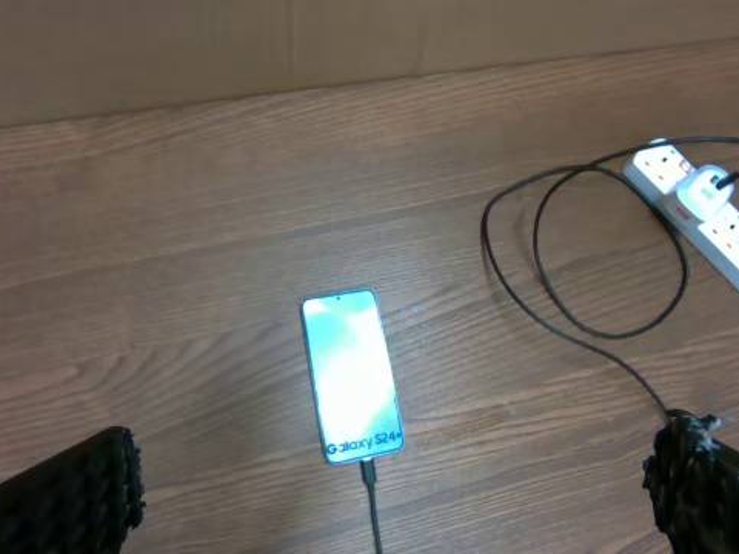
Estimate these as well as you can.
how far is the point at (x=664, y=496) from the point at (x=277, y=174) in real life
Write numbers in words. fifty centimetres
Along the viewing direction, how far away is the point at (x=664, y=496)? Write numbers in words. nine centimetres
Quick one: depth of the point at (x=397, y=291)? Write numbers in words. fifty-two centimetres
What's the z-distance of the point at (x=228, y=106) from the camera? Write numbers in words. fifty-five centimetres
